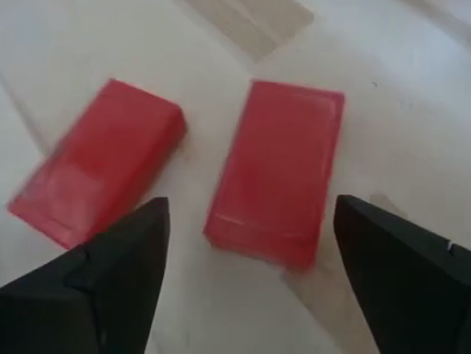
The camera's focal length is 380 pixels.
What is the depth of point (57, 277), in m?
0.061
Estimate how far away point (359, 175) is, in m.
0.136
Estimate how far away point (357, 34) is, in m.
0.167
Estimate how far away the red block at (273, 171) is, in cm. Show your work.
Real size: about 3.4 cm
Opposite edges: (226, 161), (329, 184)
Size in pixels = sqrt((329 - 226)^2 + (184 - 161)^2) = 106 px
Distance = focal length * real size / size in pixels = 380 * 3.4 / 106 = 12.2 cm
